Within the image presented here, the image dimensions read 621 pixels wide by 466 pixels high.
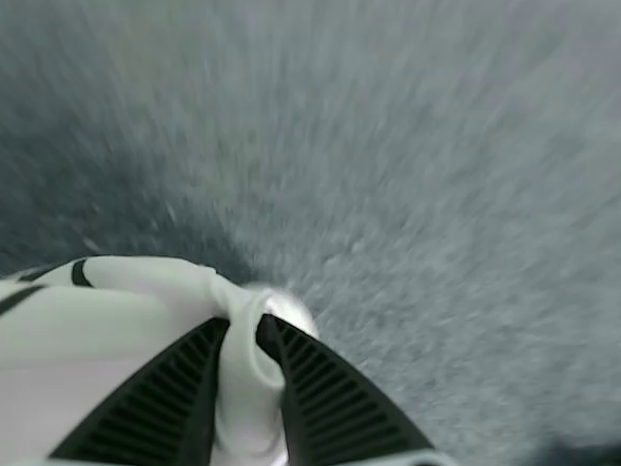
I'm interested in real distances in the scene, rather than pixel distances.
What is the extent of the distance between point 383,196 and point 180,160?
0.131 m

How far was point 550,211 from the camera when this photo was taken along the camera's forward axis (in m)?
0.309

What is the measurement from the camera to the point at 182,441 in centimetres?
8.5

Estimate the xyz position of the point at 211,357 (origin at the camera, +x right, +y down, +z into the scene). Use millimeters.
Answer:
(-22, 28, 107)

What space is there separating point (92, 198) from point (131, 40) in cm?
11.0

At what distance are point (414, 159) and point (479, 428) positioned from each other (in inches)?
6.67

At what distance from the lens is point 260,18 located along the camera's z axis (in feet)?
1.064

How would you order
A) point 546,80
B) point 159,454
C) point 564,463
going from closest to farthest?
point 159,454 < point 564,463 < point 546,80

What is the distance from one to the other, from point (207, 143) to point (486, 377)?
0.742 feet

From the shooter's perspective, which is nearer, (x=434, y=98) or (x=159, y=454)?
(x=159, y=454)

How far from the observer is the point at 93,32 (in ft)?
1.036

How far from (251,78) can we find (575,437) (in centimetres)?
30.1

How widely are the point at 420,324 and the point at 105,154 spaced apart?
0.730 ft

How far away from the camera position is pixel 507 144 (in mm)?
316

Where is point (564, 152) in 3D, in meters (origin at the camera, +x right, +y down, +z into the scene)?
(0.168, -0.053, 0.317)

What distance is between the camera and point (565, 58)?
1.083ft

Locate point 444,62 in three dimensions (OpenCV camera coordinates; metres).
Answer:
(0.091, -0.115, 0.325)

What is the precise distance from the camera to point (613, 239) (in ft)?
1.008

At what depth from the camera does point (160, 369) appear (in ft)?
0.320

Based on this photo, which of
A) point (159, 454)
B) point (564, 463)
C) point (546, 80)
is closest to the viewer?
point (159, 454)

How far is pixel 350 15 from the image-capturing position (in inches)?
12.91

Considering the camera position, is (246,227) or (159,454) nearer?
(159,454)

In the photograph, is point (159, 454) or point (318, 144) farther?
point (318, 144)
